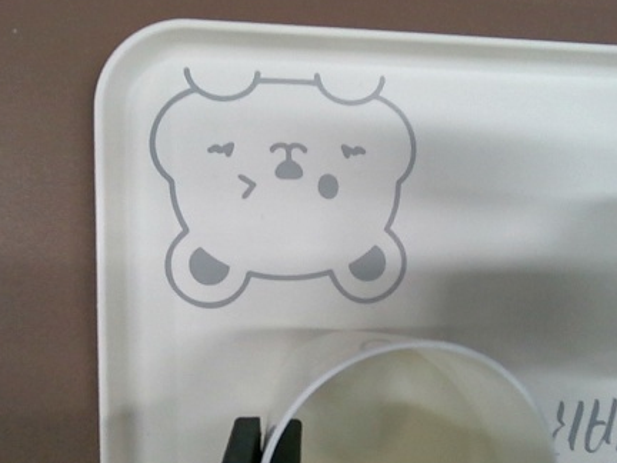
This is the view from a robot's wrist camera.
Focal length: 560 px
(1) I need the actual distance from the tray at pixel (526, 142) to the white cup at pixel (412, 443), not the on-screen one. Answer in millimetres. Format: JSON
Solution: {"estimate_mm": 130}
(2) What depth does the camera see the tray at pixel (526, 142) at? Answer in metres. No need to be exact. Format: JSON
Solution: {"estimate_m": 0.23}
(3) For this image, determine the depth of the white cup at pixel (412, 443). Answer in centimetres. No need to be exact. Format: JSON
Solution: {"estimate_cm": 20}
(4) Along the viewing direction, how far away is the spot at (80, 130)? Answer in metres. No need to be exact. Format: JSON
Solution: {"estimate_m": 0.20}
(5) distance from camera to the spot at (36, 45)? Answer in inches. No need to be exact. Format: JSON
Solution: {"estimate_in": 8}
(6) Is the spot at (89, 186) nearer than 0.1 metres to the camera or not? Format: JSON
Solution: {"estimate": false}
